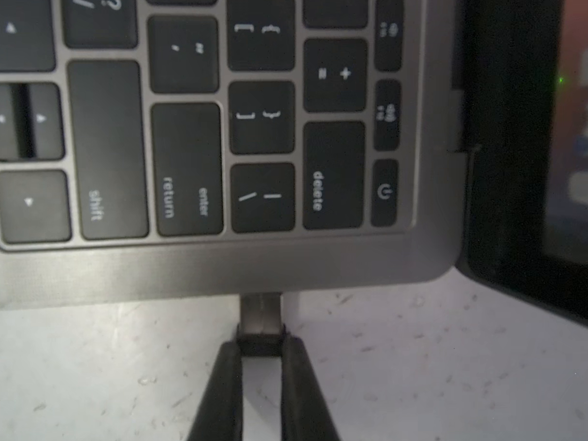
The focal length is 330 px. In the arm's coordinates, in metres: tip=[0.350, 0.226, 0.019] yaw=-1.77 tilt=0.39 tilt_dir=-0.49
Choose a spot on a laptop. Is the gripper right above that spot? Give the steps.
Laptop: at (129, 93)
Spot straight below the gripper: (259, 355)
Error right in the image ≈ -0.033 m
Error up in the image ≈ 0.070 m
Image right, in the arm's axes = (cos(yaw), sin(yaw)) = (cos(-1.77), sin(-1.77)) = (-0.198, -0.980)
Image up, in the arm's axes = (-sin(yaw), cos(yaw)) = (0.980, -0.198)
Move = error right × image right + error up × image up = -0.033 × (-0.198, -0.980) + 0.070 × (0.980, -0.198) = (0.075, 0.018) m
Target = tip + move = (0.350, 0.226) + (0.075, 0.018) = (0.425, 0.244) m
Distance to move = √(0.075² + 0.018²) = 0.077 m
Lined up (within 0.02 m)? 0.077 ≥ 0.02, so no
